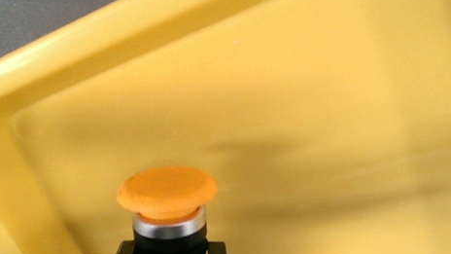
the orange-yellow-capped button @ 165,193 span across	3.8 centimetres
